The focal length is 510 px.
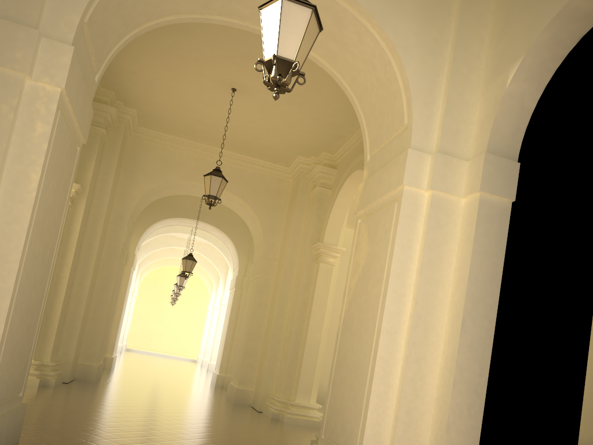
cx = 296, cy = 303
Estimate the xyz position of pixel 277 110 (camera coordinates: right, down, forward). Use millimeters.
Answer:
(-416, -4126, 10877)

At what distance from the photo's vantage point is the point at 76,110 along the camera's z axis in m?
5.38

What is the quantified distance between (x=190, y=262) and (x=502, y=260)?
12.0 meters

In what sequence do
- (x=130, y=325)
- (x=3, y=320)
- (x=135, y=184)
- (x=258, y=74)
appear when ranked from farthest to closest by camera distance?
(x=130, y=325)
(x=135, y=184)
(x=258, y=74)
(x=3, y=320)

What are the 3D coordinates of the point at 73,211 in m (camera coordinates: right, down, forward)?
(-4.86, -2.01, 11.04)

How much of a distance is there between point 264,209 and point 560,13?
9800mm

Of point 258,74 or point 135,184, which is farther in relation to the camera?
point 135,184

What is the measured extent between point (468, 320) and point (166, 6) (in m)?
5.09

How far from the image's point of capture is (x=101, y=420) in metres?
7.84

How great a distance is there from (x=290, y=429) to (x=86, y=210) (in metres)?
6.64

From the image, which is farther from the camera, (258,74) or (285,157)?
(285,157)

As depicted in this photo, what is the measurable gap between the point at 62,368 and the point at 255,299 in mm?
5041

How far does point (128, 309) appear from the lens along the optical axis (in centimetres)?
2945

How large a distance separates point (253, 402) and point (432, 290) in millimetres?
8705

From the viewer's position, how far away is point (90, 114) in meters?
6.04

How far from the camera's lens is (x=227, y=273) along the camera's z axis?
27159 mm

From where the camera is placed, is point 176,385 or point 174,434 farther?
point 176,385

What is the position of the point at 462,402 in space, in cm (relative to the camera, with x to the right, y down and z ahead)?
(172, 103, 525)

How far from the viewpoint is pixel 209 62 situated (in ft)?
31.0

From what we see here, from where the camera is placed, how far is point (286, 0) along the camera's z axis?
3549mm

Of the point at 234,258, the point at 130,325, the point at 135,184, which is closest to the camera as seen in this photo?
the point at 135,184

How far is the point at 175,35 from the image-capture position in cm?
881

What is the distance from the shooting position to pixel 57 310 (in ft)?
35.6
